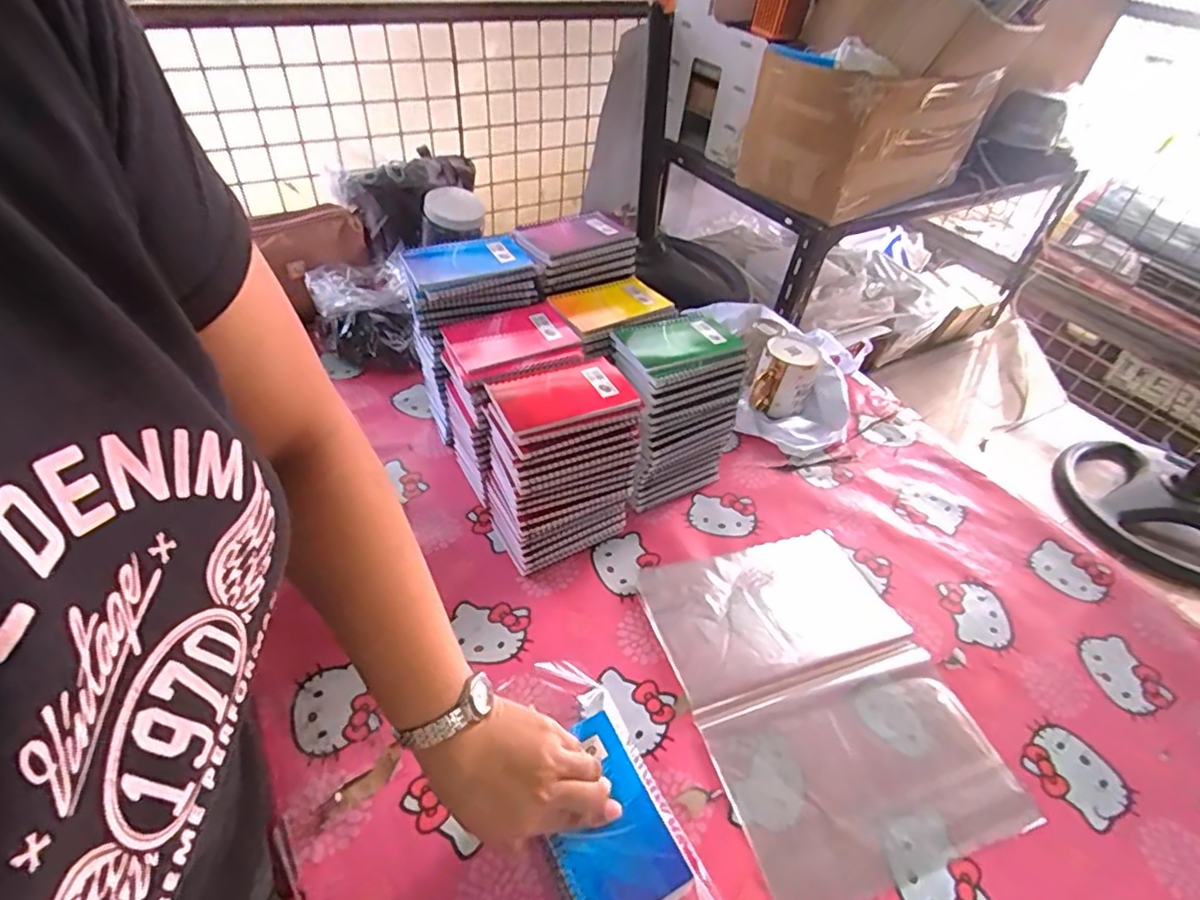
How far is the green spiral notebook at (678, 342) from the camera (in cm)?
68.5
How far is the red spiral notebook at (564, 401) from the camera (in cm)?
59.7
